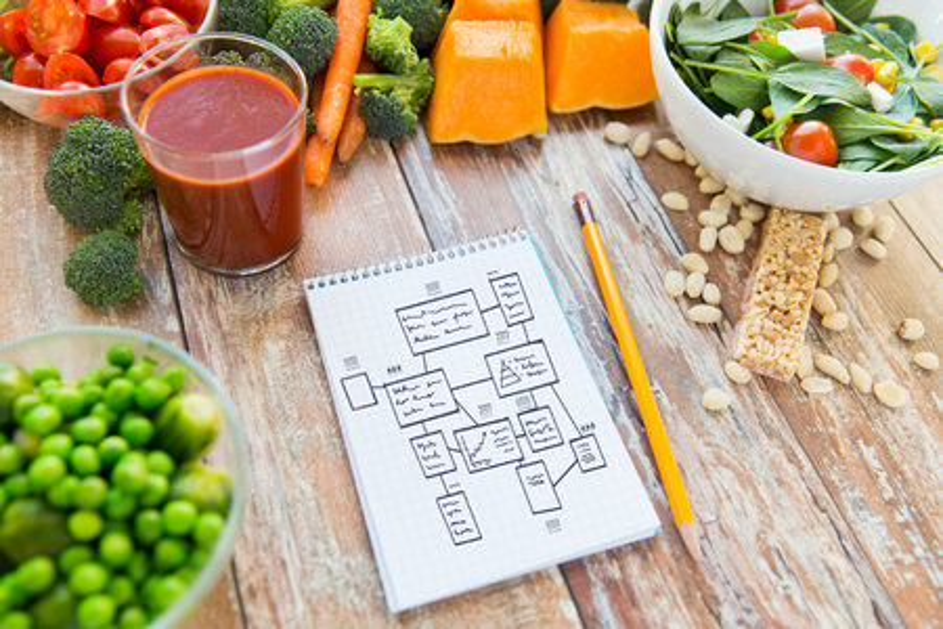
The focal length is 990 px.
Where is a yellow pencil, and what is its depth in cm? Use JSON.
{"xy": [640, 378], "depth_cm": 48.7}
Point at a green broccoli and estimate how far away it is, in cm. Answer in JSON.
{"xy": [397, 84], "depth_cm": 55.2}
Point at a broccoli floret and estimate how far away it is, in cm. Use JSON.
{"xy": [97, 177], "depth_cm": 47.8}
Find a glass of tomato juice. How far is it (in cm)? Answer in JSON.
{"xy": [223, 145], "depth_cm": 44.7}
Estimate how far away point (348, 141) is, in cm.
54.7
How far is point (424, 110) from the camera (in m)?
0.571
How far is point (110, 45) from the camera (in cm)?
51.0
